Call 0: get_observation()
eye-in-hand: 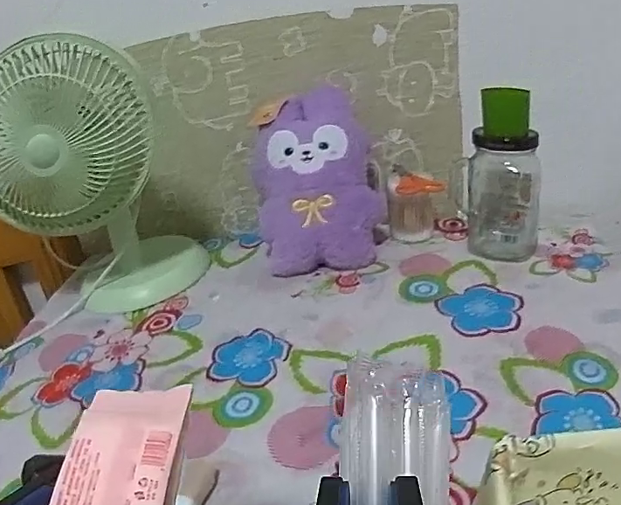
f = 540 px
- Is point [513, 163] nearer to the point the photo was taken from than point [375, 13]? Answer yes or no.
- Yes.
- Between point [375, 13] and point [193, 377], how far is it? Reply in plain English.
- It's about 47.1 cm.
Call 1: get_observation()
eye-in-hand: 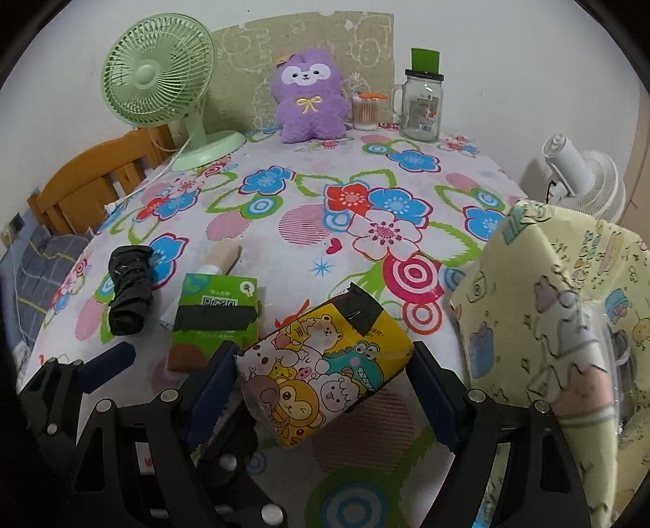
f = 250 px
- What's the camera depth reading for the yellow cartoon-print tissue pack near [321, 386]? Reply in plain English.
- Roughly 9.6 cm.
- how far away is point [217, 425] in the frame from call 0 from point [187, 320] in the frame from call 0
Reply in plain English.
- Around 17.9 cm.
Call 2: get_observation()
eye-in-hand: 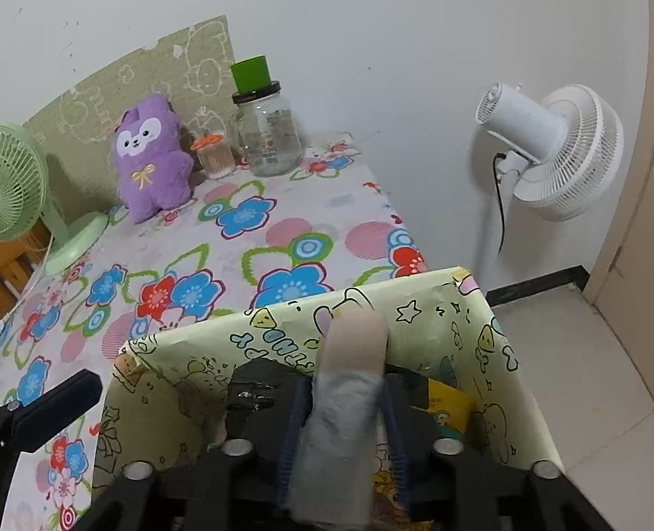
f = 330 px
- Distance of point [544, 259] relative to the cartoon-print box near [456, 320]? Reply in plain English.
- About 105.1 cm apart.
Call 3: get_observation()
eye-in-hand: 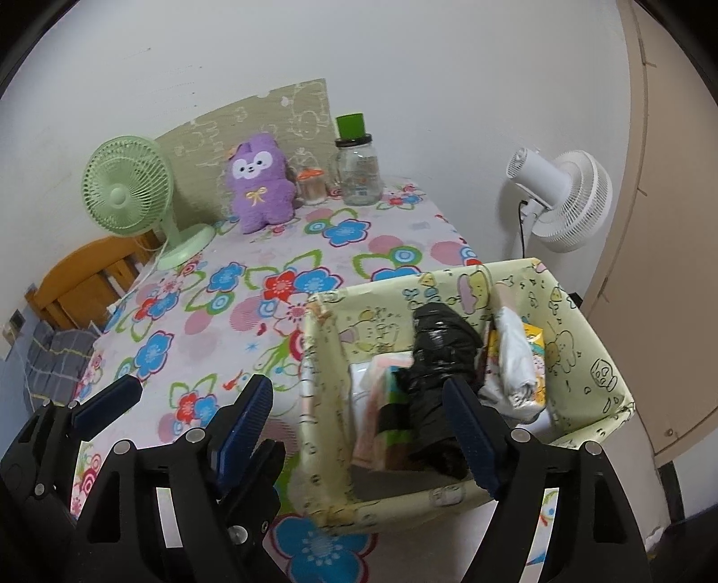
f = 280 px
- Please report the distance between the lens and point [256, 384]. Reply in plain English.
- Roughly 9.7 cm from the viewpoint.
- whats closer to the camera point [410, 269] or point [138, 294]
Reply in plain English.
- The nearer one is point [410, 269].
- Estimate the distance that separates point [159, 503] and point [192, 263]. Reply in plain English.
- The distance is about 46.5 cm.
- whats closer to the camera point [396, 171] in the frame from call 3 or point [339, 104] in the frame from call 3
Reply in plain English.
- Point [339, 104] in the frame from call 3 is in front.
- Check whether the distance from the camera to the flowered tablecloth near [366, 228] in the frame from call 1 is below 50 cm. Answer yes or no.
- Yes.
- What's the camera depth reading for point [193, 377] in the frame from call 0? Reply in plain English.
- Around 46.6 cm.
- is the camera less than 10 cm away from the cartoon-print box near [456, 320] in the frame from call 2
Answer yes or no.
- No.
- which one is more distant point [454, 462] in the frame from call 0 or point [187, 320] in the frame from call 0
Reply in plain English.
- My answer is point [187, 320] in the frame from call 0.
